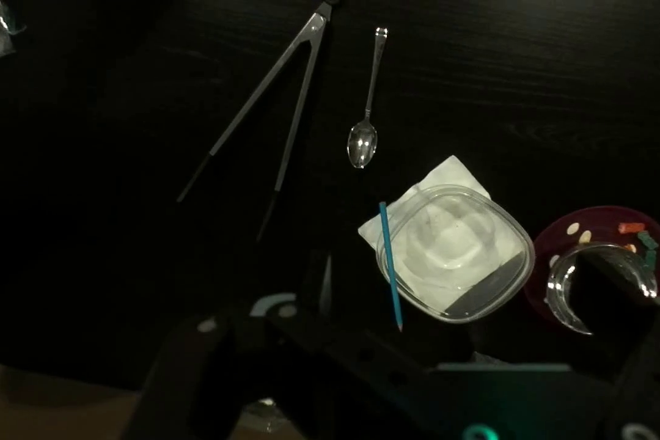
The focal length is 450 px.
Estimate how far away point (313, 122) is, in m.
0.56
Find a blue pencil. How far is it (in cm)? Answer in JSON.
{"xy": [390, 266], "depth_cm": 51.3}
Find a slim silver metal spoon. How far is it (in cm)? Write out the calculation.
Location: (368, 113)
Opposite edges: (357, 168), (385, 28)
Apparent size = √((385 − 357)² + (168 − 28)²) = 143 px
True size ≈ 16.5 cm
Depth = focal length × true size / apparent size = 450 × 16.5 / 143 = 51.9 cm
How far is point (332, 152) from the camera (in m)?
0.57
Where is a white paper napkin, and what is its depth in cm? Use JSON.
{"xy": [448, 171], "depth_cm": 55.8}
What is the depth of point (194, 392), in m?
0.09
